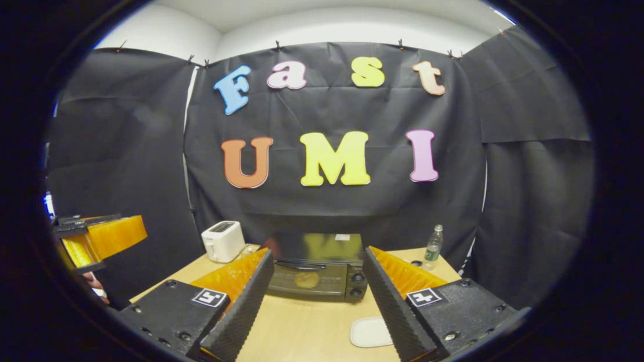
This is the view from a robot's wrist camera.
Query: Is the separation between pixel x=307, y=94 and the camera under 40 centimeters? True or false?
Result: False
Query: For this image, determine the depth of pixel x=278, y=216. [cm]
Result: Estimated at 96.4 centimeters.
Query: distance from camera to pixel x=394, y=165? [cm]
Result: 89.3 centimeters.
Query: What's the as-the-crow-flies distance from pixel x=367, y=48 to pixel x=394, y=165? [cm]
Result: Somewhere around 87.1 centimeters.
Query: Let me know the depth of pixel x=344, y=303. [cm]
Result: It's roughly 47.5 centimeters from the lens.
